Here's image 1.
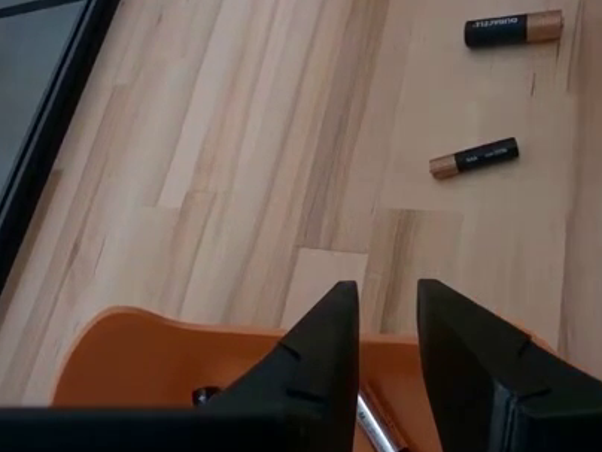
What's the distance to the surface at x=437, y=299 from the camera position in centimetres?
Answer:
9 cm
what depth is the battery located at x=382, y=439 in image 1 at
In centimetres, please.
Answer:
20 cm
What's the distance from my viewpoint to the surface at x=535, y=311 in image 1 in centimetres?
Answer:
20 cm
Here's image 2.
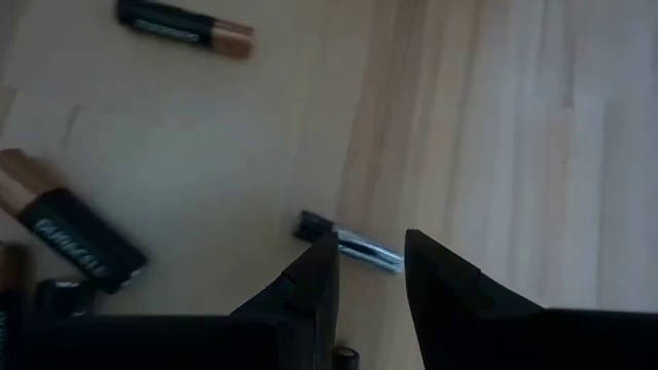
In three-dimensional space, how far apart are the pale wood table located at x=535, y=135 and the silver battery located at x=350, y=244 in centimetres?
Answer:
11 cm
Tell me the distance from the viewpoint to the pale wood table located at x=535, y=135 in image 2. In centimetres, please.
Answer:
16 cm
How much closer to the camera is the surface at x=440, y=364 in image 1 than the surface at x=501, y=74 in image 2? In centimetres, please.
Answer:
8 cm
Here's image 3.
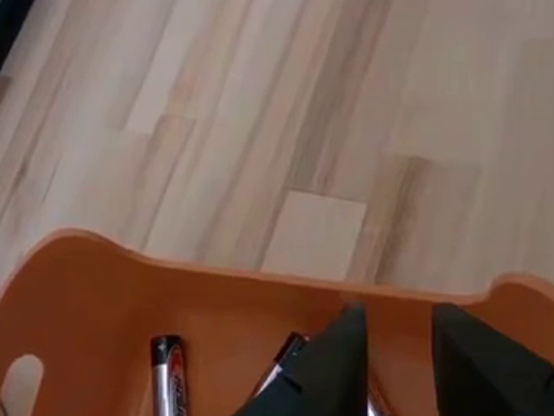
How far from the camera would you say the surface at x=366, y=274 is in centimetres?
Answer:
23 cm
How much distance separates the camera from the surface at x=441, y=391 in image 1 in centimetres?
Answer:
8 cm
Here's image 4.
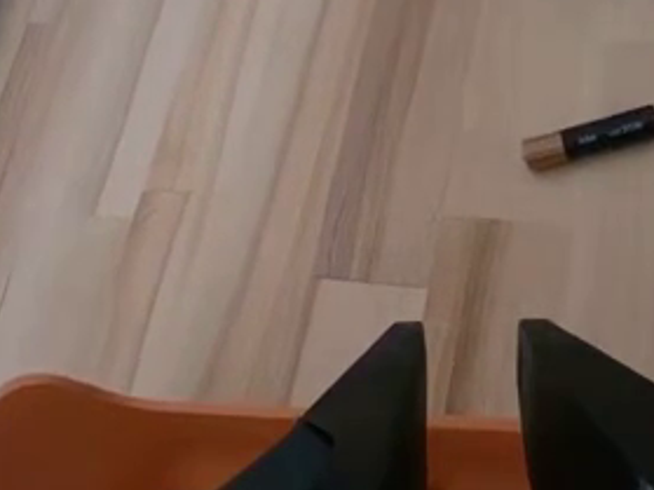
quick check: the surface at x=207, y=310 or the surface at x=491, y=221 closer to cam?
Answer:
The surface at x=491, y=221
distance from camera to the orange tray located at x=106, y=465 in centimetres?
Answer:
24 cm
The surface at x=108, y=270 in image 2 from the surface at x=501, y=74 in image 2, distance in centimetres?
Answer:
18 cm
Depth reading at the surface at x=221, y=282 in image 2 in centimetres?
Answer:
11 cm
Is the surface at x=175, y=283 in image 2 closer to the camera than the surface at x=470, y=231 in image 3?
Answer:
Yep
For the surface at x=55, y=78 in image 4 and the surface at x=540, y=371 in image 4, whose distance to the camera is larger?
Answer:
The surface at x=55, y=78 in image 4
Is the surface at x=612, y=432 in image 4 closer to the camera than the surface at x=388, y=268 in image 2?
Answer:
Yep
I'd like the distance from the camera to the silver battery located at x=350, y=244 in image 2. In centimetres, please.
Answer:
12 cm
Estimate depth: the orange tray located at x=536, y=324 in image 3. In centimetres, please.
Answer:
13 cm
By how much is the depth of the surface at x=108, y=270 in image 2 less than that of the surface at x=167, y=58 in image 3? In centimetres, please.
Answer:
24 cm
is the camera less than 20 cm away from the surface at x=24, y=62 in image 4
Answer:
Nope
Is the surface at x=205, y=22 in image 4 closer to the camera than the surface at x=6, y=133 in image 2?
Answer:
Nope
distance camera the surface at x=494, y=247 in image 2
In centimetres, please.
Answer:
15 cm
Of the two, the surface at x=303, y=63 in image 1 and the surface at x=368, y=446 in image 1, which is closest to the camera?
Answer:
The surface at x=368, y=446 in image 1
